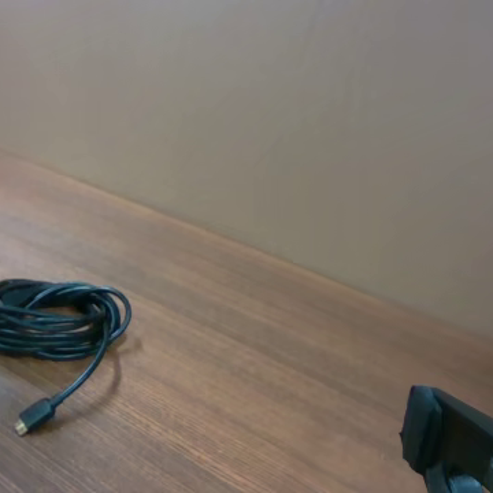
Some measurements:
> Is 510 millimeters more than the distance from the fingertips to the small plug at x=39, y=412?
Yes
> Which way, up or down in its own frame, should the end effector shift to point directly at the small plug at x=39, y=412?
Down
